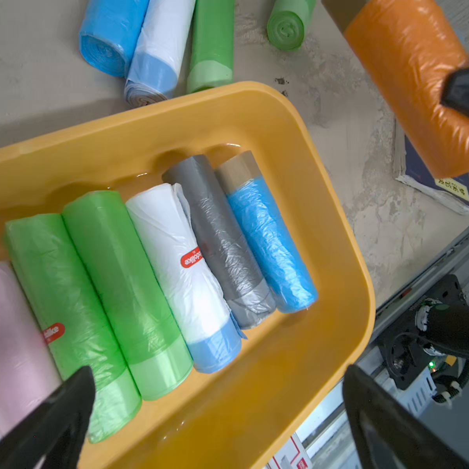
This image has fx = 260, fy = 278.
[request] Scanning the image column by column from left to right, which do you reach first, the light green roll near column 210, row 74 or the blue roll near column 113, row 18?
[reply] the blue roll
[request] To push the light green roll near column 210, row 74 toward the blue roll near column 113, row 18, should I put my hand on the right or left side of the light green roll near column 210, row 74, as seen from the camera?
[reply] right
